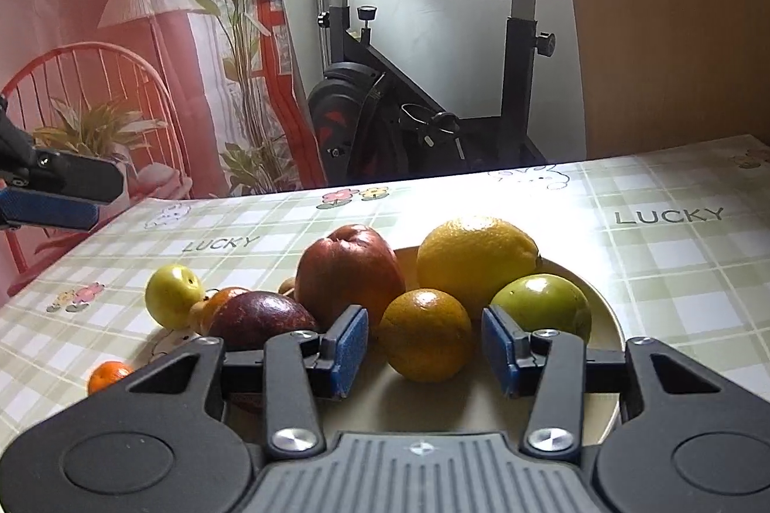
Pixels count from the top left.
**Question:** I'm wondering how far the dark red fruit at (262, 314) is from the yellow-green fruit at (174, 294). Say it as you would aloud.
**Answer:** Thirteen centimetres.

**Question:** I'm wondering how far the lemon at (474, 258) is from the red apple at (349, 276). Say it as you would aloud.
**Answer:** Six centimetres.

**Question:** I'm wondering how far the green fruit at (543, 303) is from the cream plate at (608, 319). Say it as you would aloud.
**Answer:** Four centimetres.

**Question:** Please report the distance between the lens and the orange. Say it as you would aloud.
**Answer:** Eighteen centimetres.

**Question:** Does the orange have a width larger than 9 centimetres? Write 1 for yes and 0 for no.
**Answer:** 0

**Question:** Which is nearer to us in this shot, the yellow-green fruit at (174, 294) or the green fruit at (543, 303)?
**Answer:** The green fruit.

